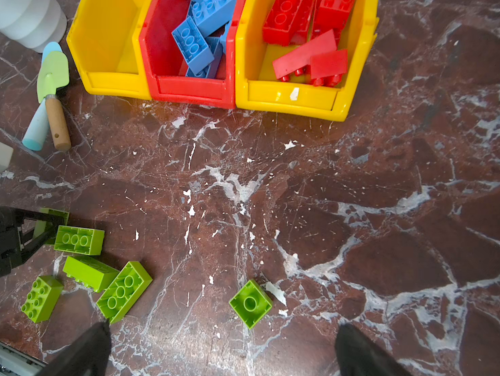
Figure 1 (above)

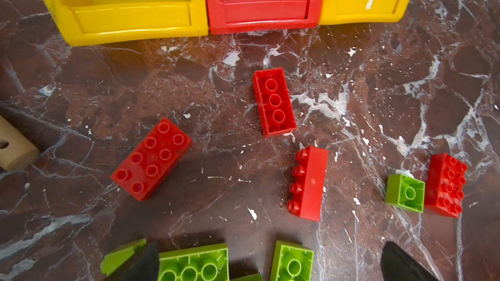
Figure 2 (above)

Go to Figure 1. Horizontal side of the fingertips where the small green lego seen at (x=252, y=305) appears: right
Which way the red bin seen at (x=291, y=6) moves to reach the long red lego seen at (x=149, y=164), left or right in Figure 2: left.
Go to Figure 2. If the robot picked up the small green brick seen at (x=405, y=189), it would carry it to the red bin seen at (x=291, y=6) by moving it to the left in the frame.
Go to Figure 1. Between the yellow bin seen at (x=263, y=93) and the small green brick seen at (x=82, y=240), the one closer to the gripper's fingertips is the yellow bin.
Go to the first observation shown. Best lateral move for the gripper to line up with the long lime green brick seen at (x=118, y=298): left.
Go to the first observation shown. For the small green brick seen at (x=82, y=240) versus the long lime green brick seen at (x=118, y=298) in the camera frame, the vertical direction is up.
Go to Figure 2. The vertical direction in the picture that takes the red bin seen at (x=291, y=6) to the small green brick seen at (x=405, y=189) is down.
